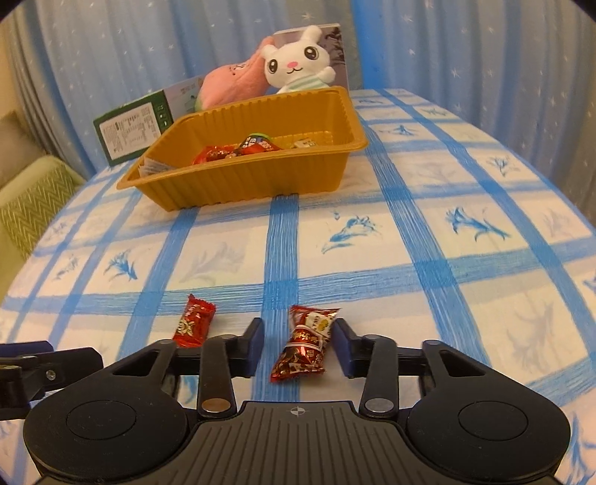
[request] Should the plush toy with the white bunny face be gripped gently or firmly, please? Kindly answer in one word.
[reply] Gently
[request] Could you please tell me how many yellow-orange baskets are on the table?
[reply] Just one basket
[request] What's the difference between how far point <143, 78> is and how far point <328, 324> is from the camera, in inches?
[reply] approximately 22.6 inches
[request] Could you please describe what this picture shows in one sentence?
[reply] A gripper is reaching toward a small red wrapped item on a table with a blue and white checked cloth, with another red packet nearby and a yellow-orange basket and plush toys behind.
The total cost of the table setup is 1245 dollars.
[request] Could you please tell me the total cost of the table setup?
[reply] The total cost of the table setup is 1245 dollars.
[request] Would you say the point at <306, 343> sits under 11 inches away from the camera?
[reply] yes
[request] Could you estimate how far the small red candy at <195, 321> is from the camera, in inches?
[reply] approximately 6.9 inches
